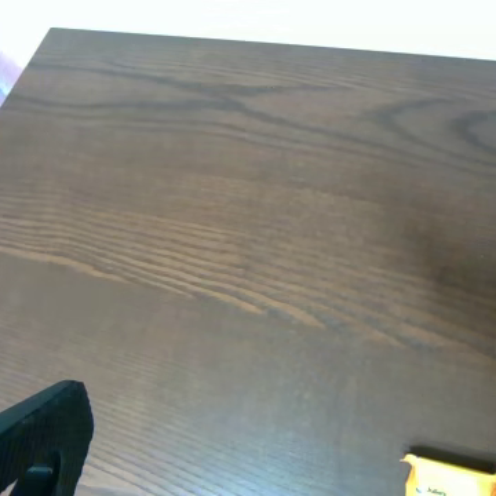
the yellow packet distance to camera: 33.9 centimetres.
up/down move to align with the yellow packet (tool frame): Down by 23.4 centimetres.
